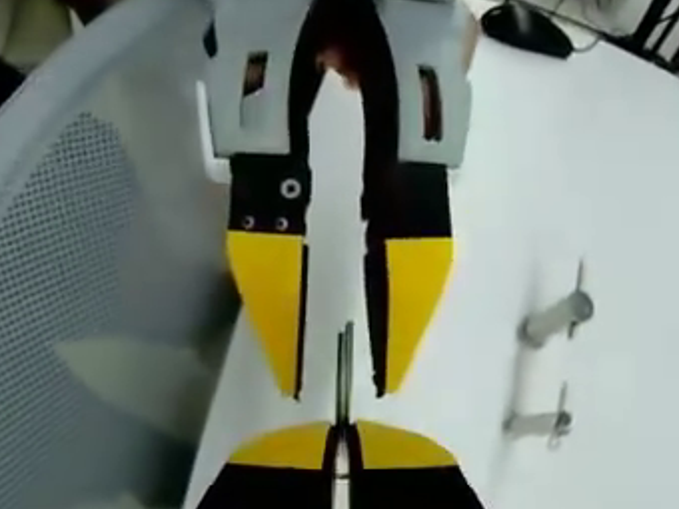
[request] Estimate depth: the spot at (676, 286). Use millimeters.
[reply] ~286 mm
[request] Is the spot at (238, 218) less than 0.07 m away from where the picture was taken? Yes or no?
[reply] no
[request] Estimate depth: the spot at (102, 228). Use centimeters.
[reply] ~21.5 cm
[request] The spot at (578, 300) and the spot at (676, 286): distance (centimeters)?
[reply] ~18.1 cm
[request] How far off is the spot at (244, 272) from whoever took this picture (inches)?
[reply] ~4.4 in
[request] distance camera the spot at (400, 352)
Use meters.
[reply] ~0.116 m
